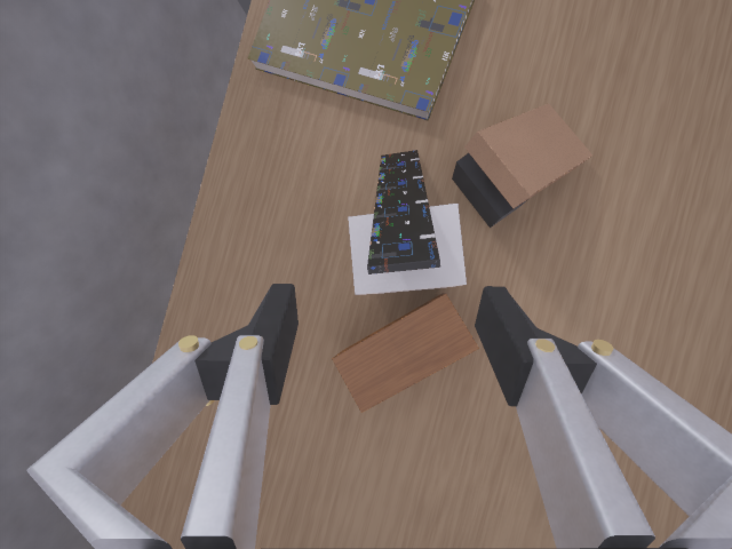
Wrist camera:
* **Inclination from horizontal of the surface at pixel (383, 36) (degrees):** 0
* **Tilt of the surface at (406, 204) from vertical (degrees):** 37
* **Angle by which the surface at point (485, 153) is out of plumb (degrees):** 37
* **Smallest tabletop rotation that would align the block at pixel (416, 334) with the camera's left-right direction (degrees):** 30
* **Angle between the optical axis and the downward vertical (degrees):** 9
